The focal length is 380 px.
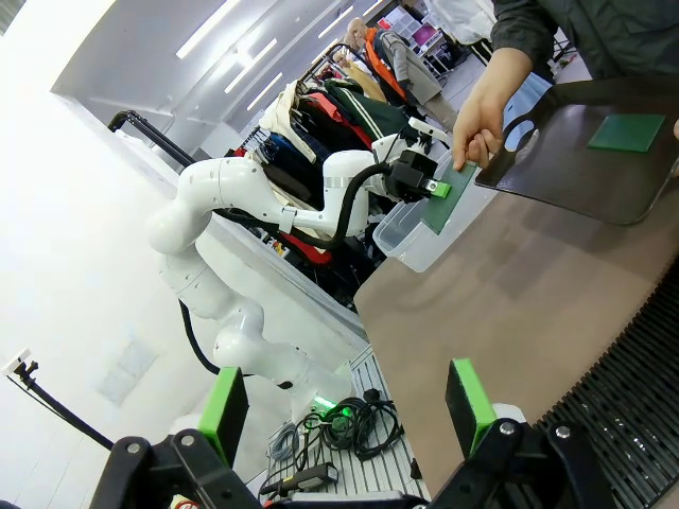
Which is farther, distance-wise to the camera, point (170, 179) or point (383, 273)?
point (170, 179)

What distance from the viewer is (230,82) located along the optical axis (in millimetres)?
4935

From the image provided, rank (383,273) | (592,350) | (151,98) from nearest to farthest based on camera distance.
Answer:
(592,350), (383,273), (151,98)

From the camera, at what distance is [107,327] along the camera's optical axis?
2.008 meters

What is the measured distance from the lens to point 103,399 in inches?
84.80

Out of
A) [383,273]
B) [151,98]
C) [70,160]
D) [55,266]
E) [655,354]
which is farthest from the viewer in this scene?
[151,98]

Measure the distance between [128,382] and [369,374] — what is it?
1.900 meters

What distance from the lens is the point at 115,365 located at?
208.9 cm

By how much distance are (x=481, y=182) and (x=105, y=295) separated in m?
2.083

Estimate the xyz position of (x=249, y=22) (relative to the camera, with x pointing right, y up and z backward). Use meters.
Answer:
(-1.014, 2.690, -3.637)

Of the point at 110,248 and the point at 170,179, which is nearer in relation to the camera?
the point at 110,248

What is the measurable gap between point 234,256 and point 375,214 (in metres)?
0.776

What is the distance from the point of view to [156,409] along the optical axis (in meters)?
2.220

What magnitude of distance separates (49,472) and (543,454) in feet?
9.653

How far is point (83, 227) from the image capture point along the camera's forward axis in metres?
1.817

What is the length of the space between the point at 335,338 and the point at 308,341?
0.517 feet

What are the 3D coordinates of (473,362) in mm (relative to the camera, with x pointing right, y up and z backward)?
(209, -156, -563)

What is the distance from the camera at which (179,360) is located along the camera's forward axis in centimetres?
212.4

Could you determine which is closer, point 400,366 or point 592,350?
point 592,350

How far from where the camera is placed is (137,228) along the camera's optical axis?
6.115 ft

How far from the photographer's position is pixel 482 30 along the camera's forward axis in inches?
75.55

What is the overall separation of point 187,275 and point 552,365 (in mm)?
755

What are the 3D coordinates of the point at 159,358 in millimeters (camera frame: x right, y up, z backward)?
(-1098, -587, -2108)
